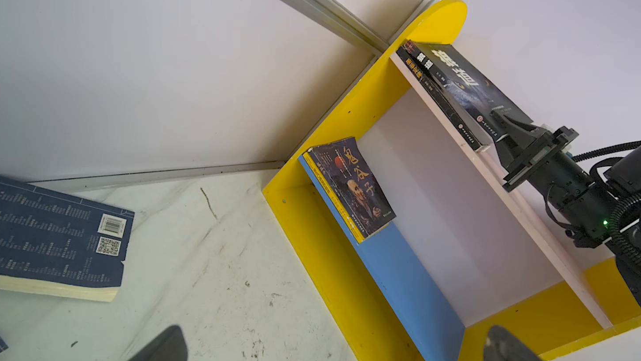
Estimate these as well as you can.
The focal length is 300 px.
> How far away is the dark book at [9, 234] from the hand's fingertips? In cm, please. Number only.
44.3
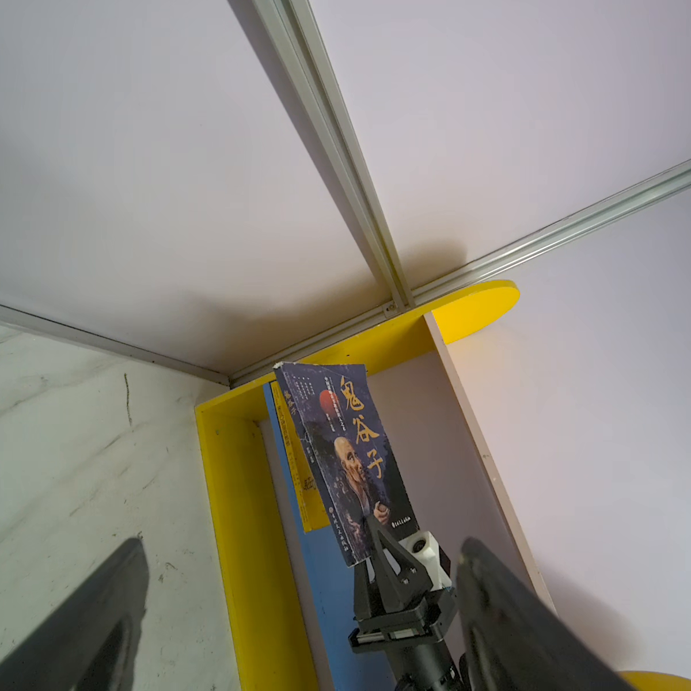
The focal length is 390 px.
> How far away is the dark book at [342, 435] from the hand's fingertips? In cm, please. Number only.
36.2
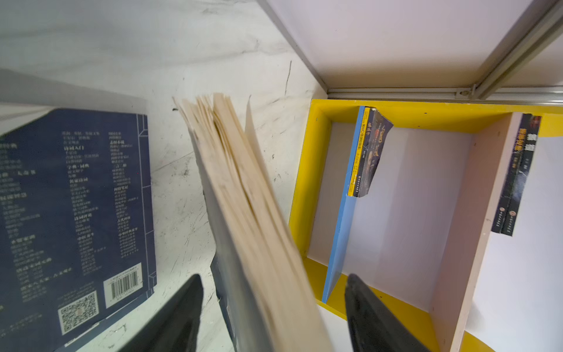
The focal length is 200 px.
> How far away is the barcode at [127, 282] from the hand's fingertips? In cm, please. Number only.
20.0
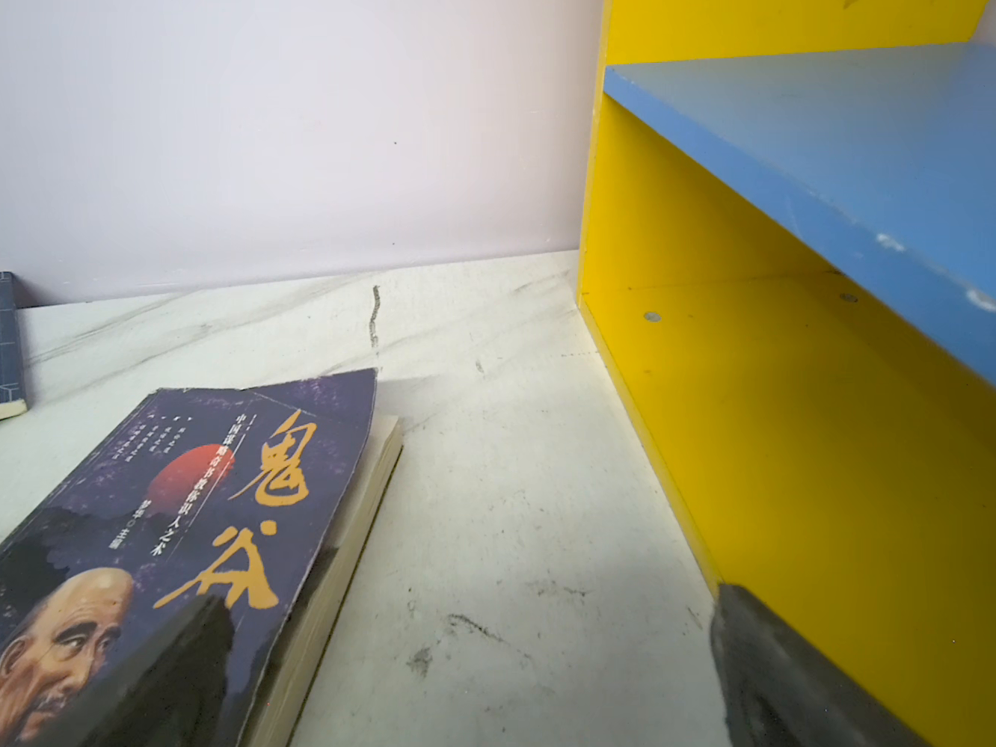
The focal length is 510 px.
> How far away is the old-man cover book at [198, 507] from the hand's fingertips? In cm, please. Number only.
16.6
